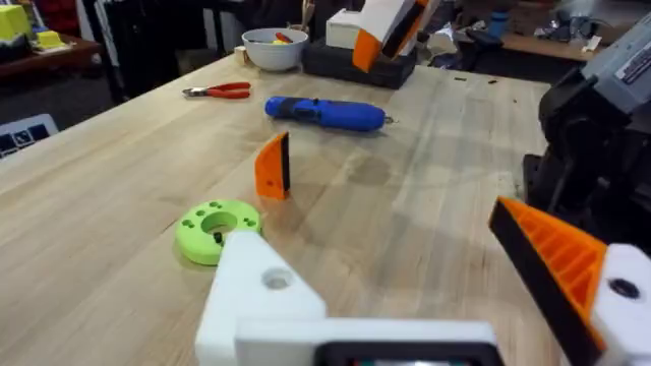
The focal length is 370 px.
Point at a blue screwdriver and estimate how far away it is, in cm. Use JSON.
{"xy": [353, 116], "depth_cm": 59.8}
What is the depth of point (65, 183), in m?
0.485
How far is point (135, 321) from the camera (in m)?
0.320
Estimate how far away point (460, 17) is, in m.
1.875
